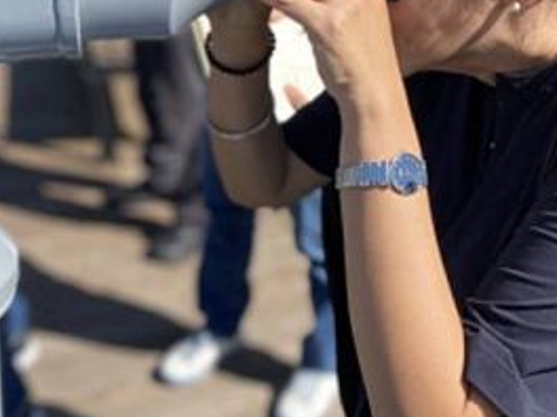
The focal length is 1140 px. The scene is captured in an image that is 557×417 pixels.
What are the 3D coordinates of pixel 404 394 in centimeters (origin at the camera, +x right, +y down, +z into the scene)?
(11, 17, 108)

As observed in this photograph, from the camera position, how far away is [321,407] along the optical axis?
2838 millimetres

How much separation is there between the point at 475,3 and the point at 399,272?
1.00ft

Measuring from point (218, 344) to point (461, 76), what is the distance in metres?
1.73

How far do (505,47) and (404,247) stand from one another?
0.29 metres

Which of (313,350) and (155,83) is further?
(155,83)

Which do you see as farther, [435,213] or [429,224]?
[435,213]

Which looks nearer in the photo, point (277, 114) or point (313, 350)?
point (277, 114)

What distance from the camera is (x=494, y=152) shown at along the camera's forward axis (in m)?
1.32

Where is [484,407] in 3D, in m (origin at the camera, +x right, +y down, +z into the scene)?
(0.19, 0.18, 1.11)

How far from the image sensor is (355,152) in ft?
3.49

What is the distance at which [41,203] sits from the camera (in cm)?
387

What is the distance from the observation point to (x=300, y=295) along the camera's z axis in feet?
11.2

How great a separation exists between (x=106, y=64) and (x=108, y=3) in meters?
3.93

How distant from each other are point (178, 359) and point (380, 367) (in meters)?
1.94

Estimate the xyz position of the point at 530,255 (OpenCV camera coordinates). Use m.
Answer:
(0.23, 0.04, 1.11)

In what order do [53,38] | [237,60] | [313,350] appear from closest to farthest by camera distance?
[53,38] → [237,60] → [313,350]

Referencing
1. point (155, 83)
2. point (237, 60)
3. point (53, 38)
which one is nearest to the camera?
point (53, 38)

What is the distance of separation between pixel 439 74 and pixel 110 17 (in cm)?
57

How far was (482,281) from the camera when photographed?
4.08ft

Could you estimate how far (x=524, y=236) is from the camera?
114 cm

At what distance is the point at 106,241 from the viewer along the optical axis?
365 centimetres

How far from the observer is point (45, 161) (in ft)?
13.7
